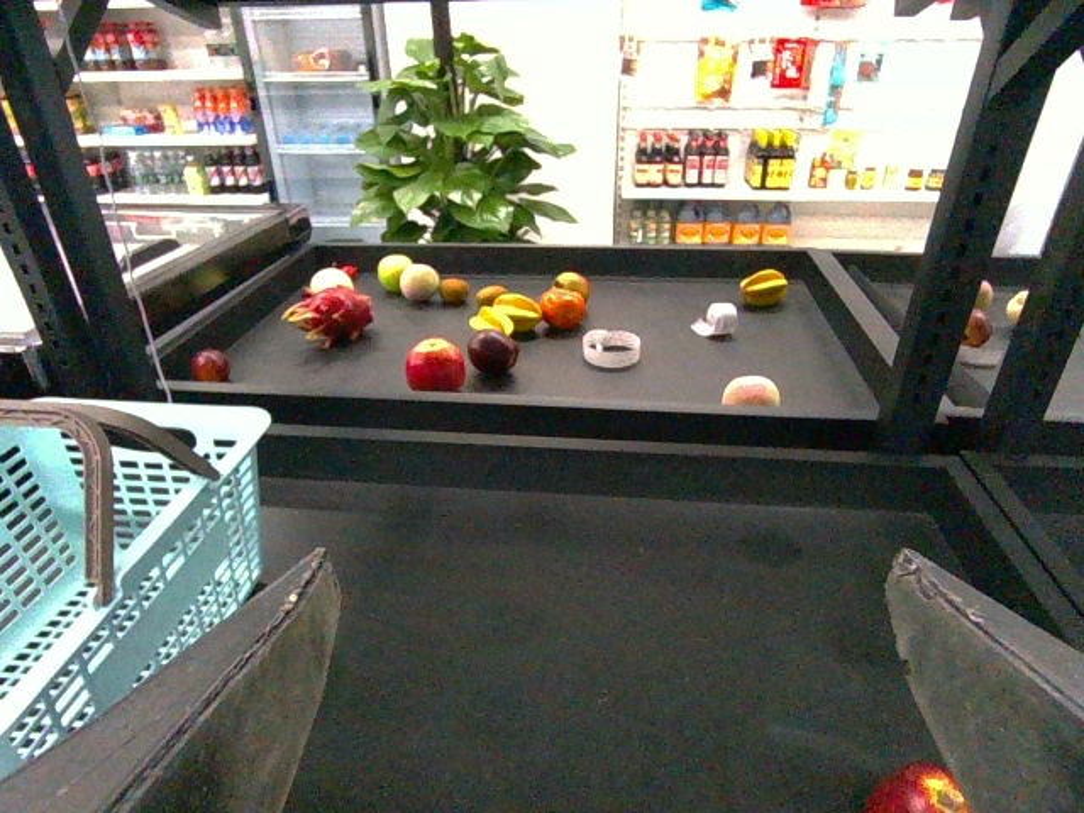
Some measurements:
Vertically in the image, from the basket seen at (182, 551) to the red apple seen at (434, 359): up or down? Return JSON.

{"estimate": "up"}

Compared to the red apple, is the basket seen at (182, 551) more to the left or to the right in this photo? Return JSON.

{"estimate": "left"}

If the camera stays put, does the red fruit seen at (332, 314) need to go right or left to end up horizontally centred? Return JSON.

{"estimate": "right"}

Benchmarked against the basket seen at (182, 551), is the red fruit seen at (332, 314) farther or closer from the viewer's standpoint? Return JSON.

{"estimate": "farther"}

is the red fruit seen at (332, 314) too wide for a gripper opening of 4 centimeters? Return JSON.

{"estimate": true}

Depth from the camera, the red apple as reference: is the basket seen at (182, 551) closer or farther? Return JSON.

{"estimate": "closer"}

